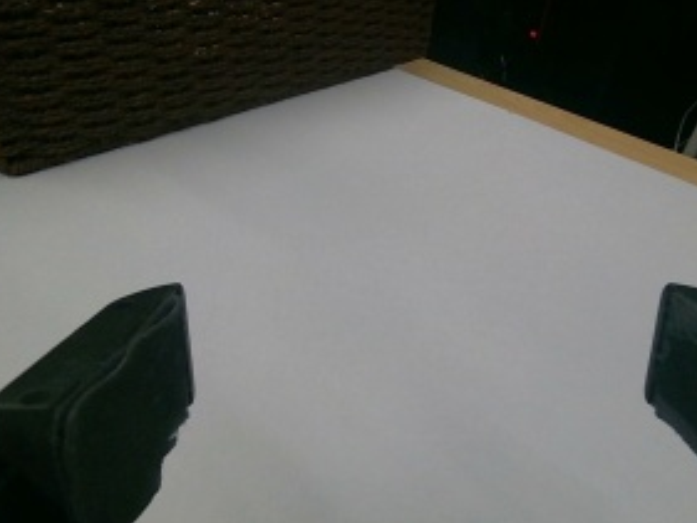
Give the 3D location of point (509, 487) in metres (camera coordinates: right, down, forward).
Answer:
(0.056, 0.078, 0.181)

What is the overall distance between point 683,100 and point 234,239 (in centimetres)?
163.2

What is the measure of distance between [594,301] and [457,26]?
1.745m

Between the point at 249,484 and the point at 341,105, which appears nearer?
the point at 249,484

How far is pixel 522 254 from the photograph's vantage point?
11.32 inches

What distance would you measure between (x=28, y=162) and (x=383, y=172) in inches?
8.07

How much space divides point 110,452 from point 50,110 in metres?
0.293

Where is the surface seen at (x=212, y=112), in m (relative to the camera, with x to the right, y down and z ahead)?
(-0.093, -0.103, 0.378)

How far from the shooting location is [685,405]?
82 millimetres

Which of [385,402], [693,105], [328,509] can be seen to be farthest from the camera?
[693,105]

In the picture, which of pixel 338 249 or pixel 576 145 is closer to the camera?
pixel 338 249

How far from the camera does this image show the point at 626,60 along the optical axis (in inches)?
60.47

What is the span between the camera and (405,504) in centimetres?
17.5

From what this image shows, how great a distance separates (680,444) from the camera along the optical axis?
19.9 centimetres

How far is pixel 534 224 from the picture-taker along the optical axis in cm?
31.1

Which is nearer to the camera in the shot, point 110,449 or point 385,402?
point 110,449

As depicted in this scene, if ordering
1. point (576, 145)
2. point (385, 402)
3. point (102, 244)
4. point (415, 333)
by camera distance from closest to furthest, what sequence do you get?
point (385, 402), point (415, 333), point (102, 244), point (576, 145)

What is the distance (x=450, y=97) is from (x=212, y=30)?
20.0 cm

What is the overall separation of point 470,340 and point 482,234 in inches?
3.35

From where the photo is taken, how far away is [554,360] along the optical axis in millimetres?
229

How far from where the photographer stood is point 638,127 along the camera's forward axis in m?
1.616

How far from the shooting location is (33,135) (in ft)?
1.002

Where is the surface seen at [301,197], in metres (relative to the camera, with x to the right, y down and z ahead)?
(-0.027, -0.037, 0.317)
